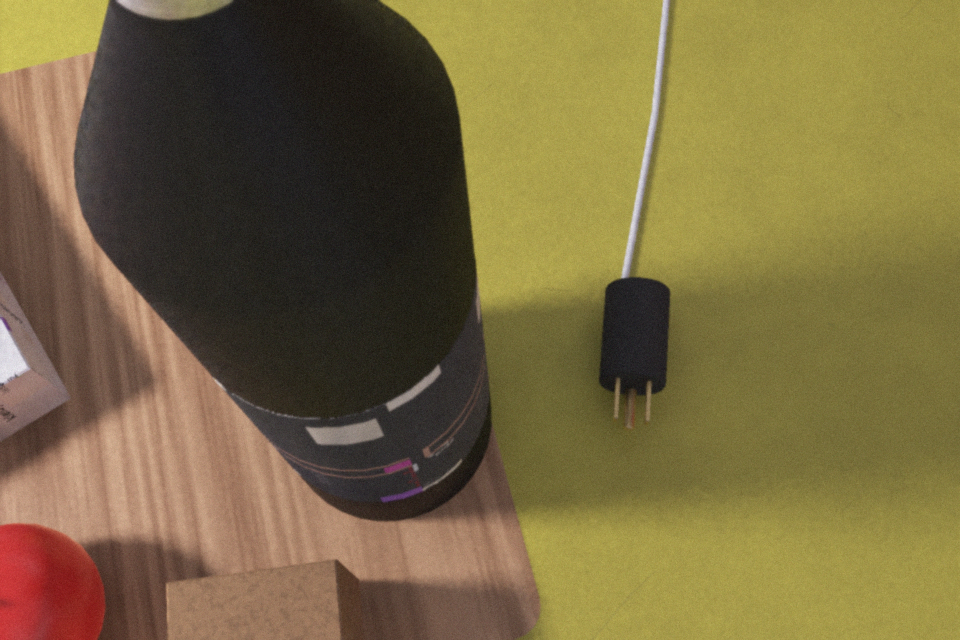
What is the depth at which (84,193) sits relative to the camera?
0.23m

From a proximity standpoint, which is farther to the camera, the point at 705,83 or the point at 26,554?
the point at 705,83

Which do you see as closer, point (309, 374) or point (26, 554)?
point (309, 374)

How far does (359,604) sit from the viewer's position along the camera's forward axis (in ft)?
1.39

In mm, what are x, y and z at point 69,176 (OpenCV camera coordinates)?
(-195, -68, 508)

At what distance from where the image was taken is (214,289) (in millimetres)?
221

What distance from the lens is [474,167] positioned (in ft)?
1.64

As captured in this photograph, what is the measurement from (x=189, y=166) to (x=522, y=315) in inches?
11.13

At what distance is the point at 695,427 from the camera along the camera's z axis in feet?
1.48

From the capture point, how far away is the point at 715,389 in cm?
45.7

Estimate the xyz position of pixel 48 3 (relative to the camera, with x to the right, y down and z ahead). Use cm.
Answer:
(-22.1, -16.2, 54.5)

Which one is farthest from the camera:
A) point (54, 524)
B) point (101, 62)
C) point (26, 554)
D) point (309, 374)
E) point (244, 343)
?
point (54, 524)

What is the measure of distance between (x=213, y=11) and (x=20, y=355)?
0.30 meters

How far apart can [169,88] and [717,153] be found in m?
0.35

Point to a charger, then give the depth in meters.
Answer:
(634, 343), 0.434 meters

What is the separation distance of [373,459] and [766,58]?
0.30m

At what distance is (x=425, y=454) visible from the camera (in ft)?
1.20

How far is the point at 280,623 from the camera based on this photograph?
37.4cm
